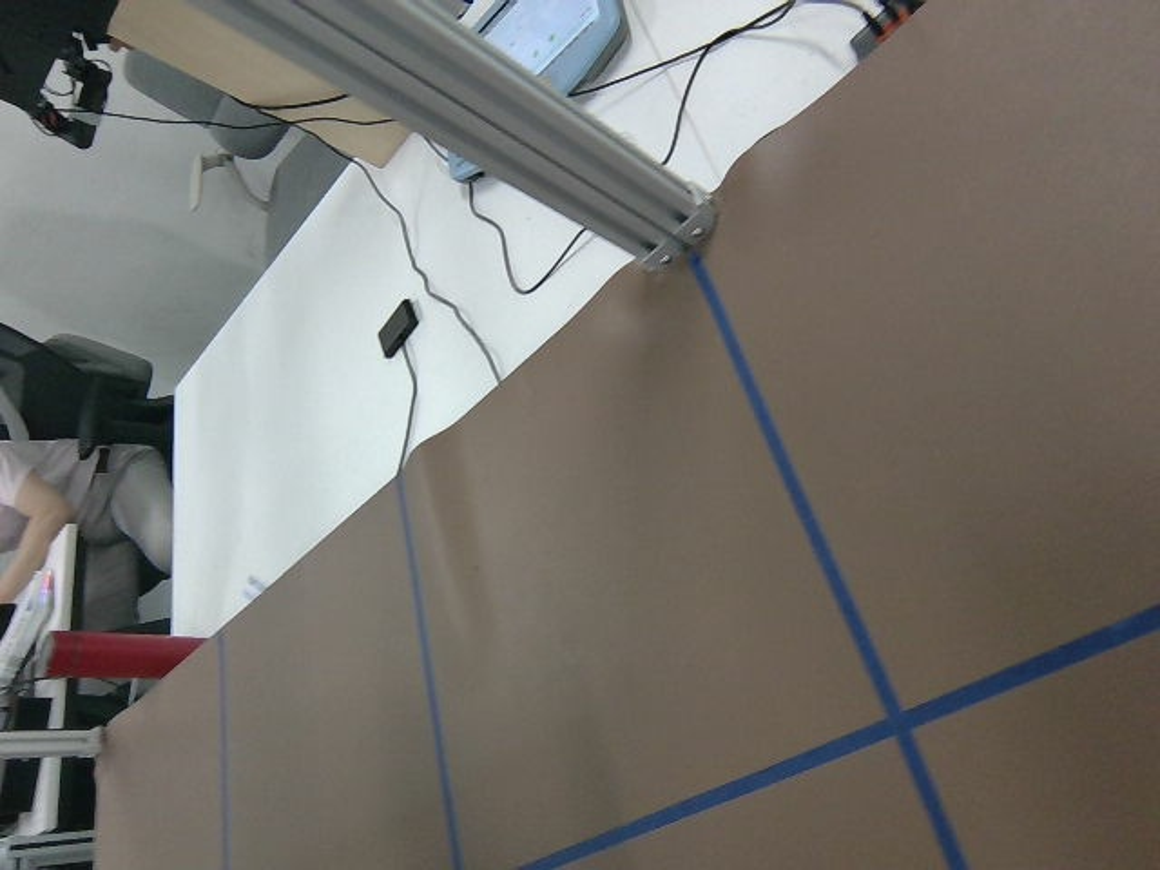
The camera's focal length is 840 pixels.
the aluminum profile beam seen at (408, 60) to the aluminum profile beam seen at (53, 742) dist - 121 cm
